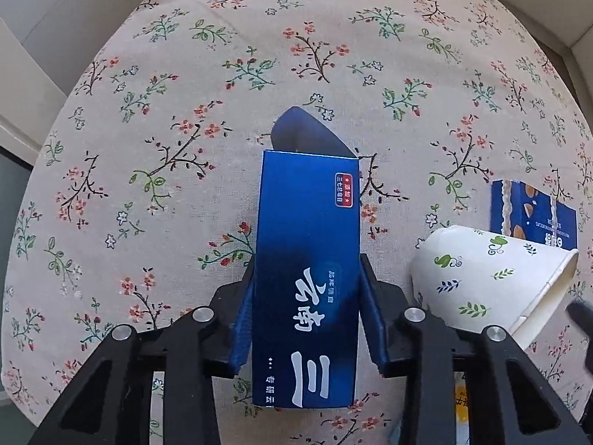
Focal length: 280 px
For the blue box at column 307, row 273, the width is 39 mm.
